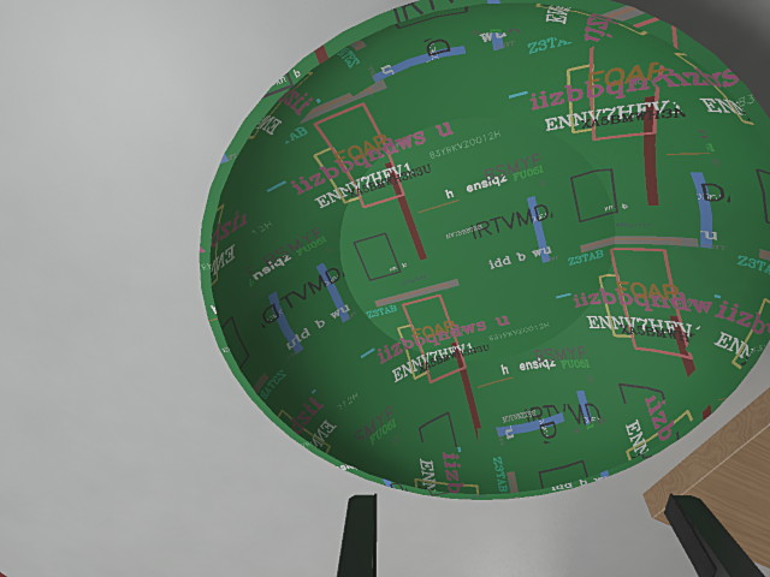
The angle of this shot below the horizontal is 59°.
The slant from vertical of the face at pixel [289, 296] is 50°.
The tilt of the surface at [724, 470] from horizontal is 1°.
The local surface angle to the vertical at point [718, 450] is 0°.
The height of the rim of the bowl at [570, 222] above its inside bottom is 4.8 centimeters.
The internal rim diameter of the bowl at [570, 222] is 21.4 centimeters.
